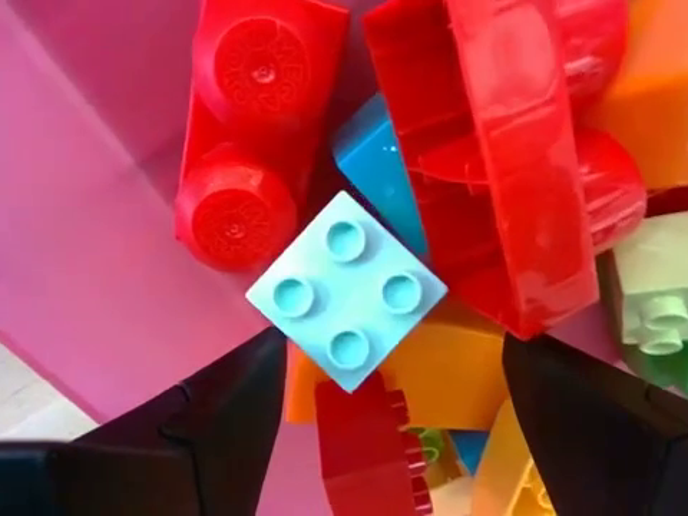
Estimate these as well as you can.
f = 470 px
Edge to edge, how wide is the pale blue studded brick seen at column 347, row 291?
Around 3.1 cm, I'd say.
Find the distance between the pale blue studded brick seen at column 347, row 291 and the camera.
Maybe 9.7 cm.
